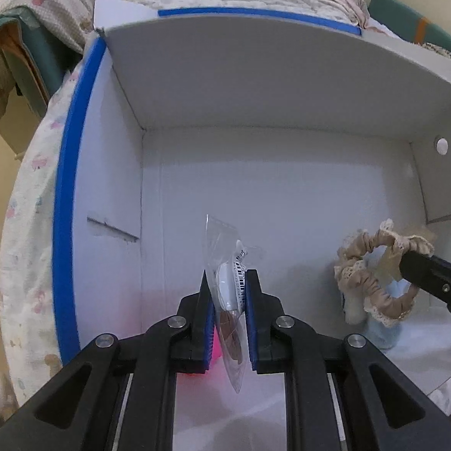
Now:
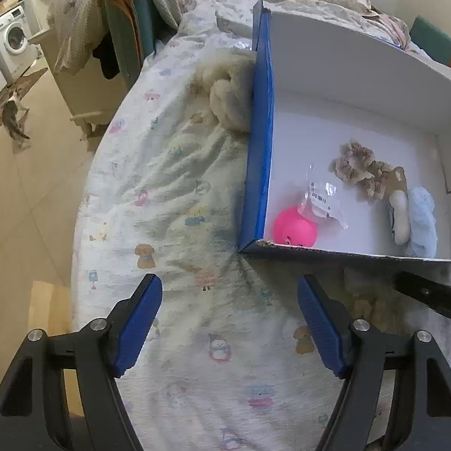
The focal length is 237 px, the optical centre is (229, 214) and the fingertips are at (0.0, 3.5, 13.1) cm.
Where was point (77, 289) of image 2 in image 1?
[15, 393]
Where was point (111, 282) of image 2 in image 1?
[33, 391]
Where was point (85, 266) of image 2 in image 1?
[13, 374]
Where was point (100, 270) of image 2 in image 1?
[24, 379]
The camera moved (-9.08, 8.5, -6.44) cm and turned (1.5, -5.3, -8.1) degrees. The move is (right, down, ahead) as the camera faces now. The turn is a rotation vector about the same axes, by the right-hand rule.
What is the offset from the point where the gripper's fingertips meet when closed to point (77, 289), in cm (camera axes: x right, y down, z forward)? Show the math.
Match in image 1: (15, 393)
Lens distortion: too large to triangulate
Depth ~ 19.0 cm
Right of the camera ~ -15.0 cm
Down from the camera ~ 7.4 cm
From the fingertips = (right, down, depth) - fingertips = (-15.0, 7.4, 19.0) - (0.0, 3.5, 13.1) = (-15.0, 3.9, 5.9) cm
Between the fingers? no
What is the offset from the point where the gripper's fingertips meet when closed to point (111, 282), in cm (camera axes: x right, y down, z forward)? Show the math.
Match in image 1: (33, 391)
Lens distortion: too large to triangulate
Depth ~ 19.9 cm
Right of the camera ~ -11.3 cm
Down from the camera ~ 6.5 cm
From the fingertips = (right, down, depth) - fingertips = (-11.3, 6.5, 19.9) - (0.0, 3.5, 13.1) = (-11.3, 3.0, 6.8) cm
Between the fingers? no
